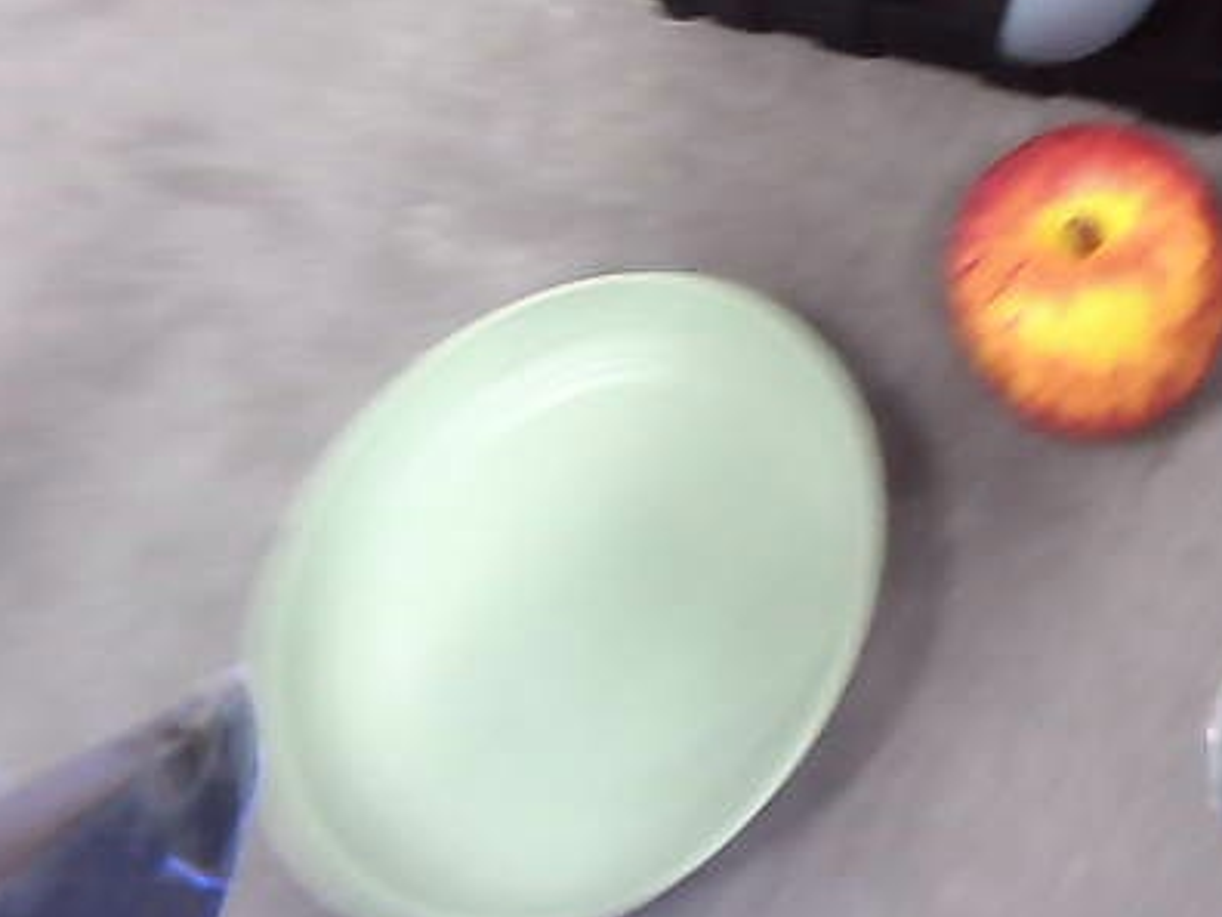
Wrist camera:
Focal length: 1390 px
Would someone be mistaken to describe the apple as smaller than the green plate seen at column 569, row 588? Format: JSON
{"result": "no"}
Would a negative result for the width of the green plate seen at column 569, row 588 minus the width of the apple indicate a calculation mistake? Format: JSON
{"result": "yes"}
